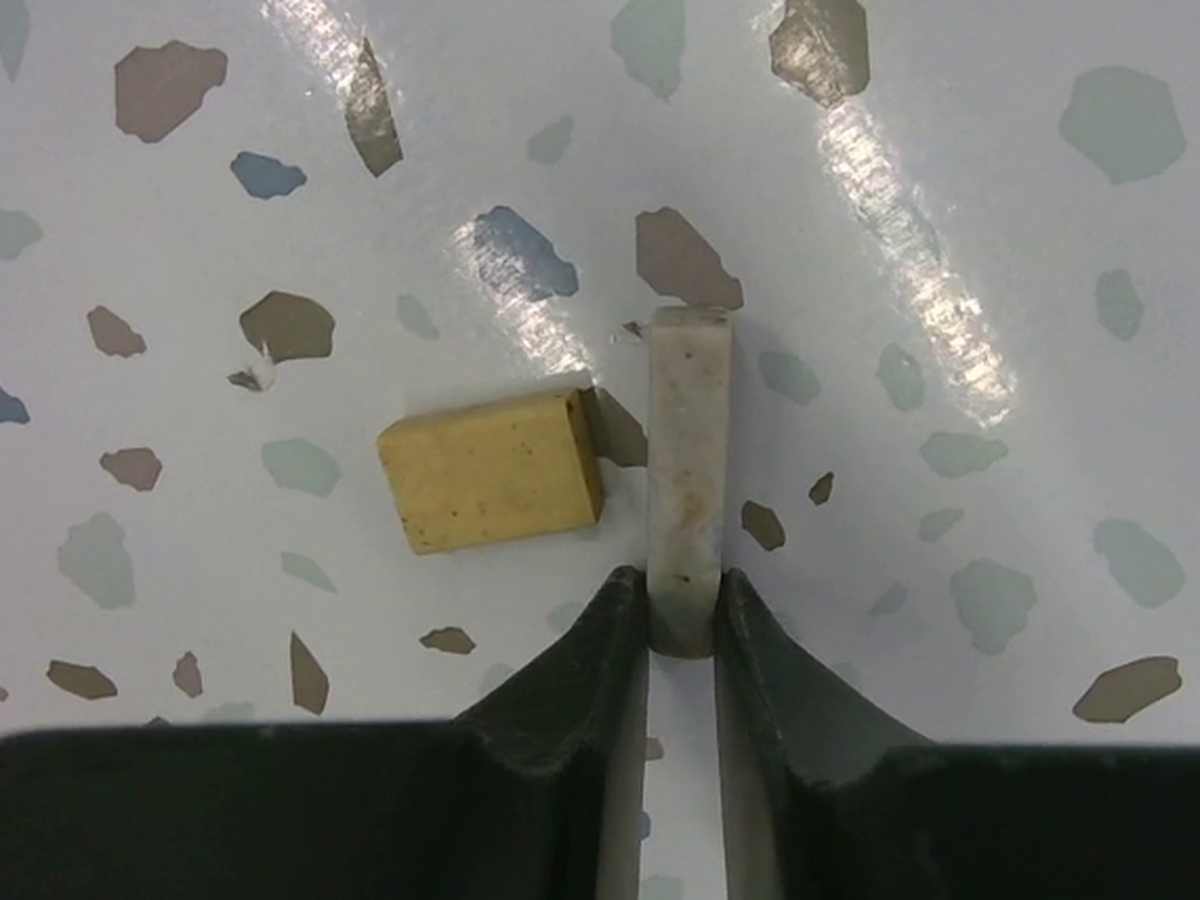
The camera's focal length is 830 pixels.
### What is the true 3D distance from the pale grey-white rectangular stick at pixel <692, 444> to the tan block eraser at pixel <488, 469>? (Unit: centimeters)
3.4 centimeters or so.

